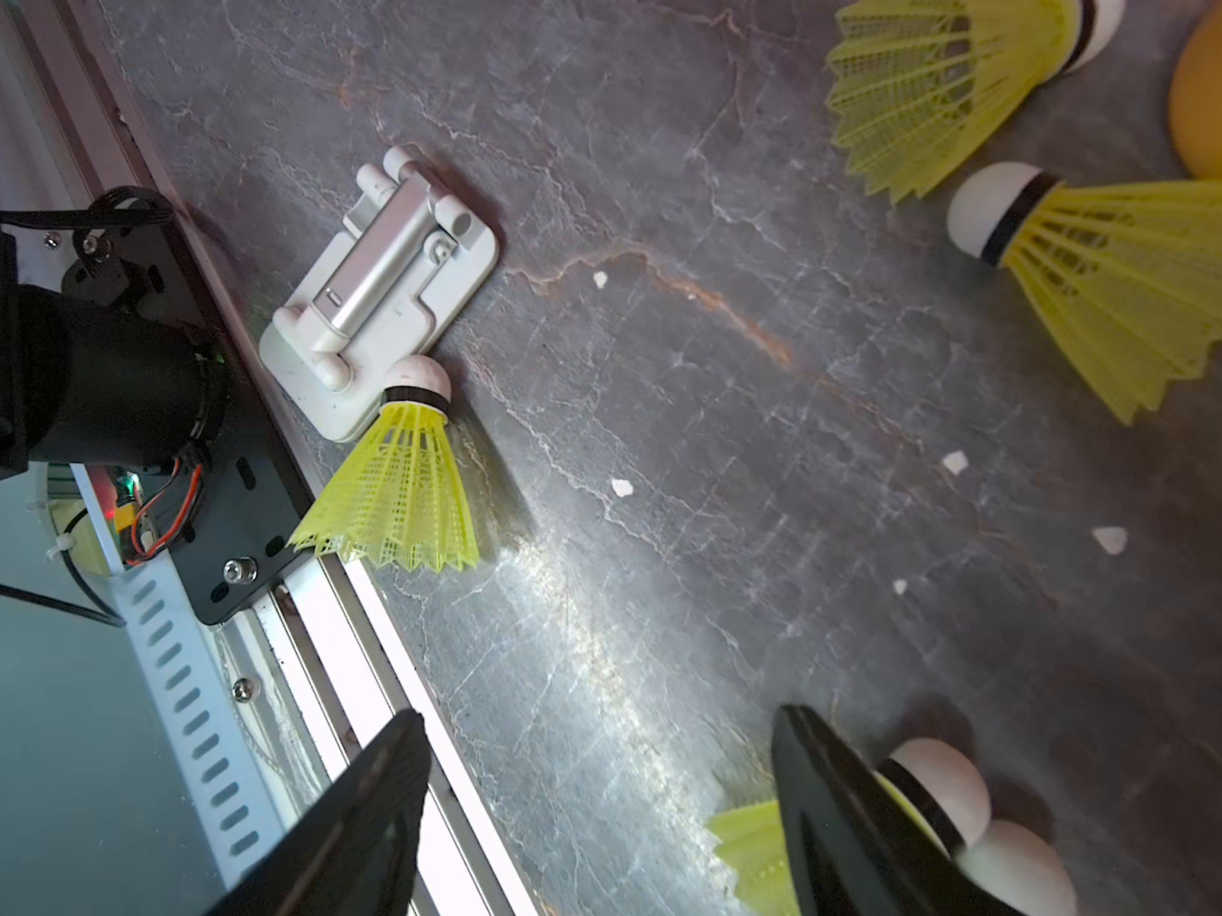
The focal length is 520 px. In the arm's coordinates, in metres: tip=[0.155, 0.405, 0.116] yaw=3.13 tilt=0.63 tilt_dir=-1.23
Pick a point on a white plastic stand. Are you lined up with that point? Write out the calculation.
White plastic stand: pixel (330, 367)
Spot straight below the gripper: (669, 628)
Gap right in the image: about -0.133 m
Gap up in the image: about 0.093 m
Image right, in the arm's axes = (cos(yaw), sin(yaw)) = (cos(3.13), sin(3.13)) = (-1.000, 0.012)
Image up, in the arm's axes = (-sin(yaw), cos(yaw)) = (-0.012, -1.000)
Move = gap right * image right + gap up * image up = -0.133 * (-1.000, 0.012) + 0.093 * (-0.012, -1.000) = (0.132, -0.095) m
New position = tip + move = (0.155, 0.405) + (0.132, -0.095) = (0.287, 0.310) m
Distance to move = sqrt(0.132^2 + (-0.095)^2) = 0.163 m
Lined up (within 0.02 m)? 0.163 >= 0.02, so no
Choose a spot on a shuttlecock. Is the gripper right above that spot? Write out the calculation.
Shuttlecock: pixel (937, 68)
Spot straight below the gripper: (669, 628)
Gap right in the image: about 0.092 m
Gap up in the image: about 0.173 m
Image right, in the arm's axes = (cos(yaw), sin(yaw)) = (cos(3.13), sin(3.13)) = (-1.000, 0.012)
Image up, in the arm's axes = (-sin(yaw), cos(yaw)) = (-0.012, -1.000)
Move = gap right * image right + gap up * image up = 0.092 * (-1.000, 0.012) + 0.173 * (-0.012, -1.000) = (-0.094, -0.172) m
New position = tip + move = (0.155, 0.405) + (-0.094, -0.172) = (0.061, 0.233) m
Distance to move = sqrt((-0.094)^2 + (-0.172)^2) = 0.196 m
Lined up (within 0.02 m)? 0.196 >= 0.02, so no
